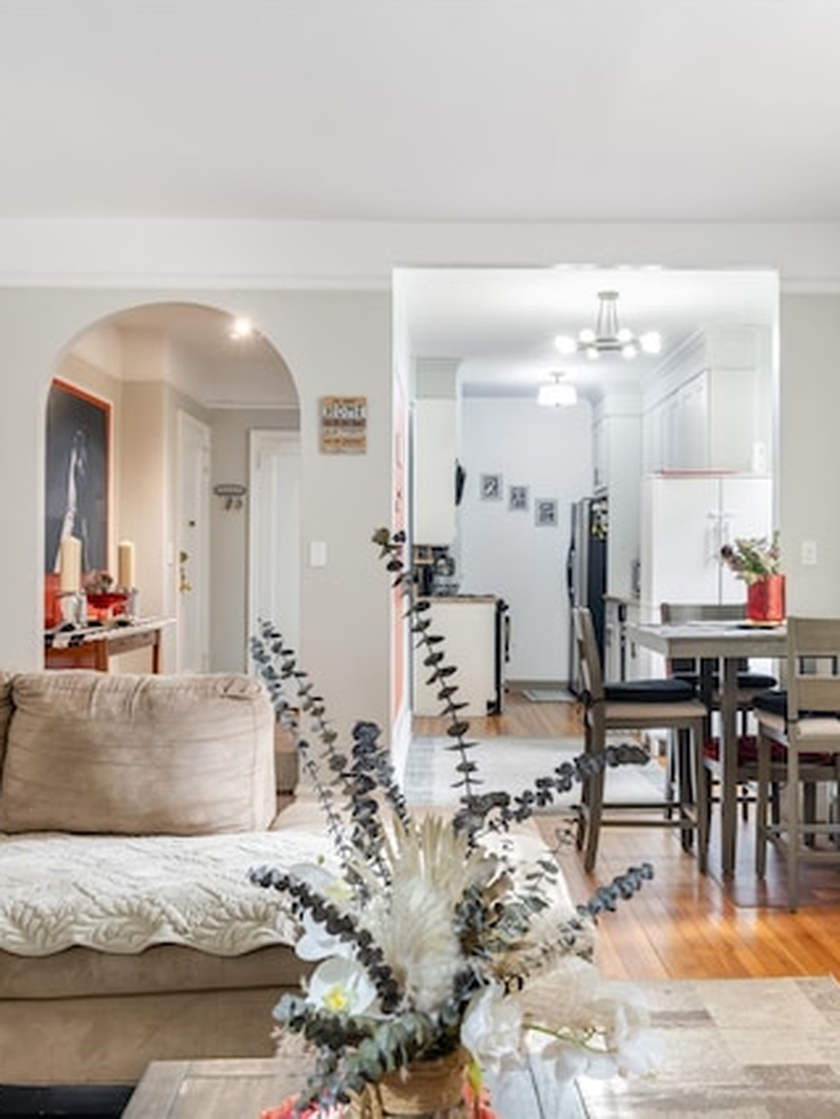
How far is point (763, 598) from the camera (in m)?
3.994
